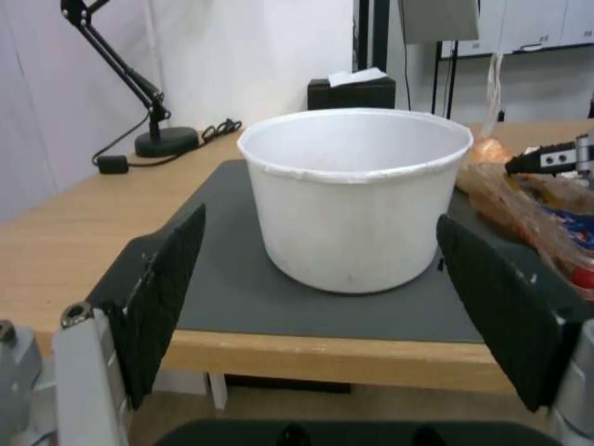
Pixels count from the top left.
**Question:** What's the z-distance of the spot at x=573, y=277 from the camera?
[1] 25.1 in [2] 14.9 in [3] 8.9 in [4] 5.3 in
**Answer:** 3

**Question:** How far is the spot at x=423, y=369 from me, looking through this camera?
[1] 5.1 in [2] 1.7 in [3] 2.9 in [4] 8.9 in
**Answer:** 4

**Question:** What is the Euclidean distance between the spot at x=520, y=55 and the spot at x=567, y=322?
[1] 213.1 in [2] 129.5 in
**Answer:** 2

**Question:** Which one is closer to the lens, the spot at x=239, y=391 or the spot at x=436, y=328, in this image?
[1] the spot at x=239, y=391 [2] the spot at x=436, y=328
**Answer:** 2

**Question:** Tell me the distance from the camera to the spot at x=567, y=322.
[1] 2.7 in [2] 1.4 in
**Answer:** 1

